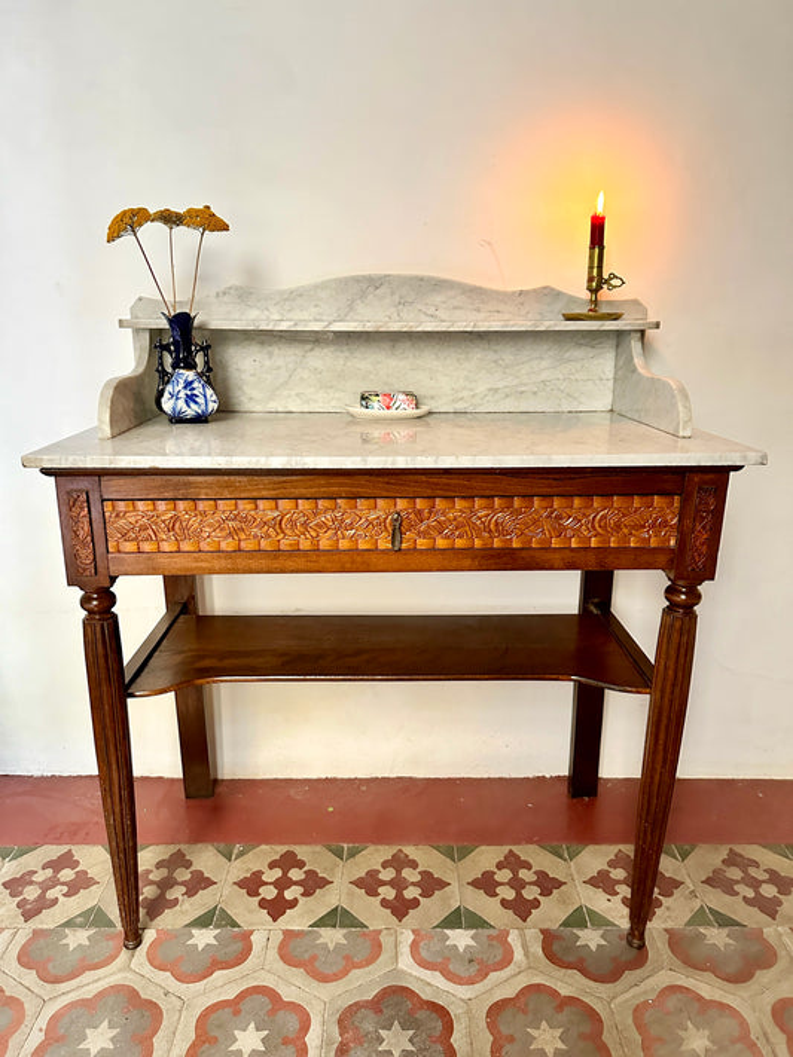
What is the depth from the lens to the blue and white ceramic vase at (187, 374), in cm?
160.6
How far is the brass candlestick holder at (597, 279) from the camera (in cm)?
169.9
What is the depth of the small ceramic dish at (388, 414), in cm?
170.4
